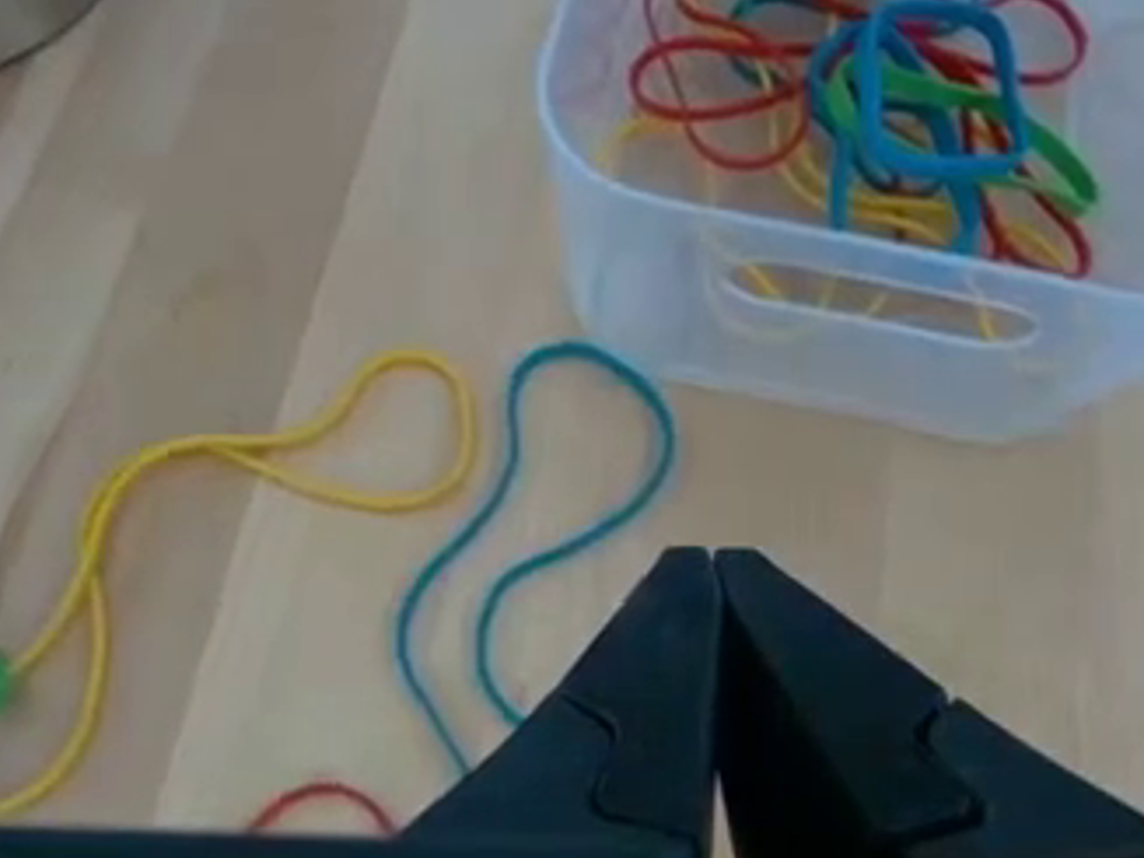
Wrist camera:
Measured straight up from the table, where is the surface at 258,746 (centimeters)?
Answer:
0.0 centimeters
